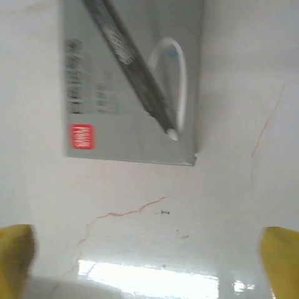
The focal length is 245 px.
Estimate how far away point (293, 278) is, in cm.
7.5
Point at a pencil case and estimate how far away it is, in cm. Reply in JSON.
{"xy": [133, 81], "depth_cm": 14.1}
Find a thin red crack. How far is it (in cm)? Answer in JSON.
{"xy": [126, 213], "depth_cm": 19.4}
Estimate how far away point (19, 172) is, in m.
0.21
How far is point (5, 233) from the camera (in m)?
0.08
